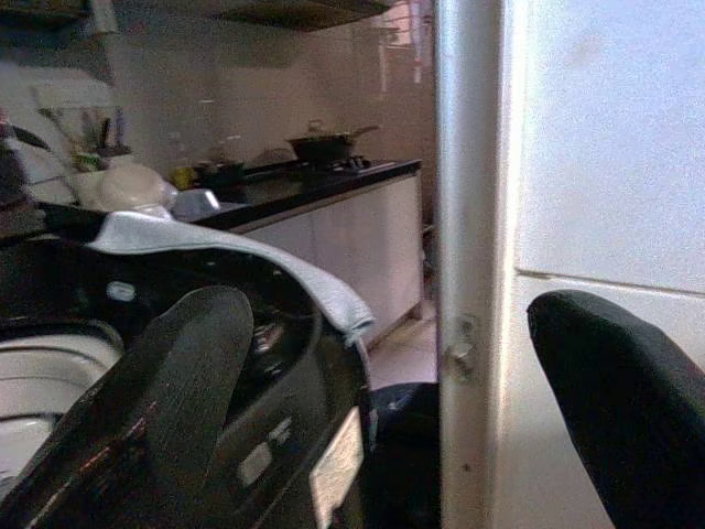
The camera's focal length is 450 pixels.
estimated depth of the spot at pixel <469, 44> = 26.4 cm
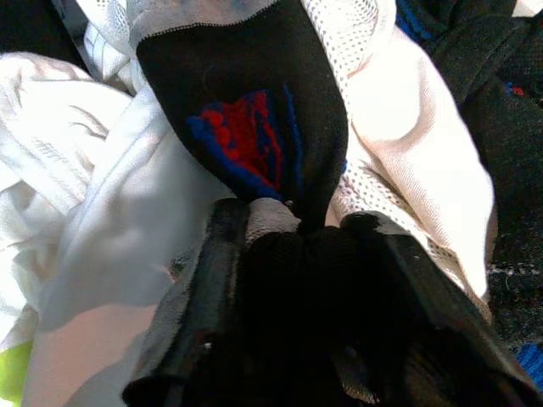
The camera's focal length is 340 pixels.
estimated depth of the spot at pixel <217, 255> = 6.8 cm
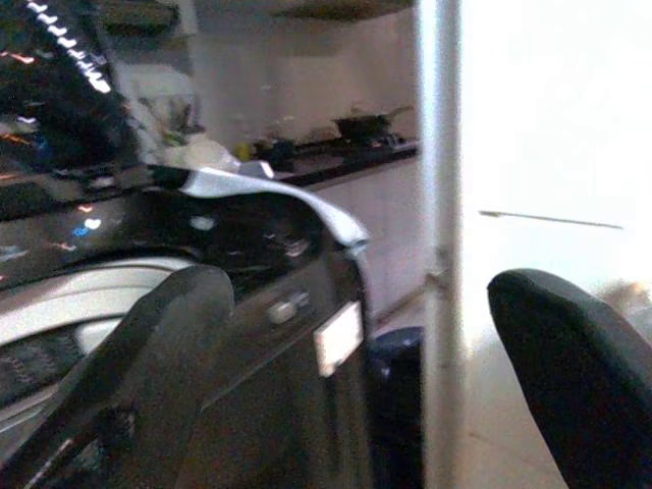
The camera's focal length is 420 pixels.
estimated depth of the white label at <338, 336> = 39.9 cm
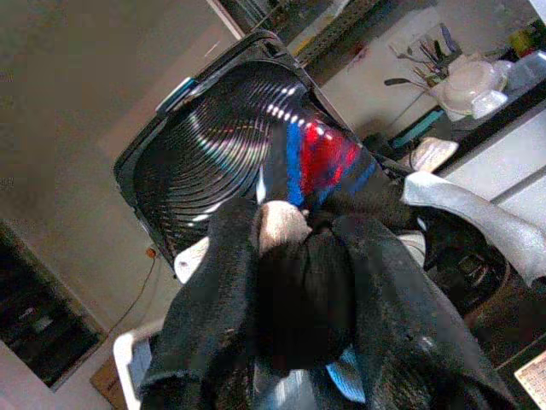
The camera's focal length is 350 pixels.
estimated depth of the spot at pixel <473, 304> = 32.3 cm
